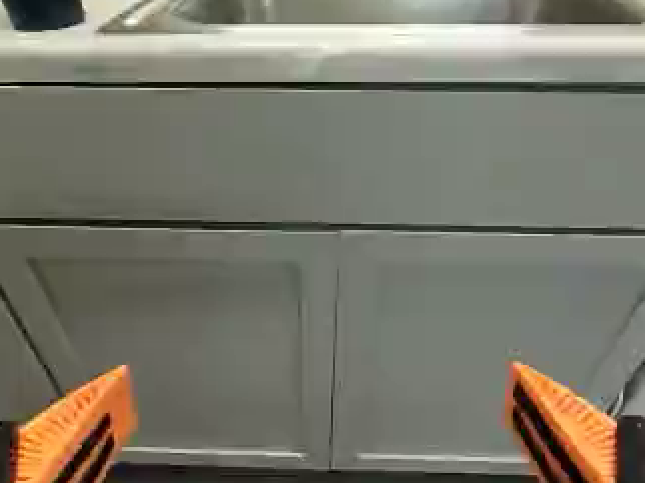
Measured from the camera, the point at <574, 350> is 67cm away.
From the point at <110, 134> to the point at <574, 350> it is 65cm.
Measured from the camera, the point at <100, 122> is 48cm away.
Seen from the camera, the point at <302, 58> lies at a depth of 44cm.
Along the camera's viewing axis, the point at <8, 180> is 53cm out.
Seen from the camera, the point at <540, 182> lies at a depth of 51cm.
